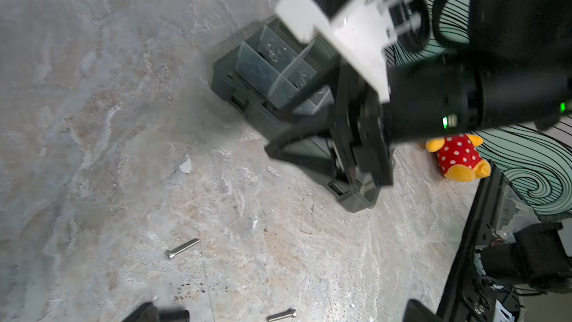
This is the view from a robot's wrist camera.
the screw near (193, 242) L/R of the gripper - left
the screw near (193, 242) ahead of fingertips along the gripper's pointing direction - 0.16 m
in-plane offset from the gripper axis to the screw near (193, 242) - 0.10 m to the left, 0.12 m down
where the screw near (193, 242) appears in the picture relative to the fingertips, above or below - above
